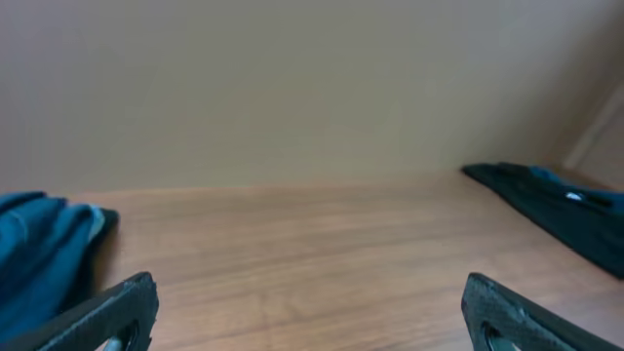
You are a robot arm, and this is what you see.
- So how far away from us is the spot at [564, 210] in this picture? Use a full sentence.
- The camera sees the spot at [564, 210] at a depth of 64.3 cm.
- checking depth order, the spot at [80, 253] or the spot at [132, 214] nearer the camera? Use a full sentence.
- Comparing the spot at [80, 253] with the spot at [132, 214], the nearer to the camera is the spot at [80, 253].
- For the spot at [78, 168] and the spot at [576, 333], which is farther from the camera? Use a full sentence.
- Measured from the camera, the farther of the spot at [78, 168] and the spot at [576, 333] is the spot at [78, 168].
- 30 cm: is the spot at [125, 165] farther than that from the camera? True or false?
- True
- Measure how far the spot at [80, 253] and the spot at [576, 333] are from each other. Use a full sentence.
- The real-world distance between the spot at [80, 253] and the spot at [576, 333] is approximately 44.7 cm.
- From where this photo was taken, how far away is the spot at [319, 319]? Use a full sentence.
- Measured from the camera, the spot at [319, 319] is 37.7 cm away.
